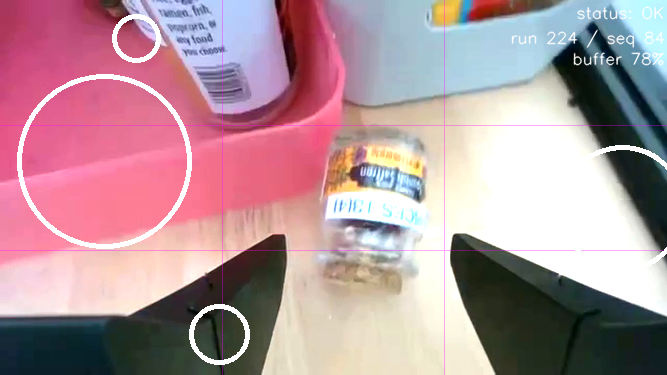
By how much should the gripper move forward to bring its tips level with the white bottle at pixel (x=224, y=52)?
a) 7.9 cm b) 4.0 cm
b)
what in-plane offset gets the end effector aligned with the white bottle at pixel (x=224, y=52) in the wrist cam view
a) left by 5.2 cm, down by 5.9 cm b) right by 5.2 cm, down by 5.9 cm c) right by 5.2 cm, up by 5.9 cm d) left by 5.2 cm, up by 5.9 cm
d)
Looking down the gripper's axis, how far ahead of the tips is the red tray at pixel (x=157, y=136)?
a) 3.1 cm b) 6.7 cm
b)
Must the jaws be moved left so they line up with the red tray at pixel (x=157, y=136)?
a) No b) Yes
b)
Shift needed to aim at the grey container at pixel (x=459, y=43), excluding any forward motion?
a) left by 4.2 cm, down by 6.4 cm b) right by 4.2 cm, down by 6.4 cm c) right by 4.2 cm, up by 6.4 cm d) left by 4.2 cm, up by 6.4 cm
c)
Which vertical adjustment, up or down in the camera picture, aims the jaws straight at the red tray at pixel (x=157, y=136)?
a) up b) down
a)
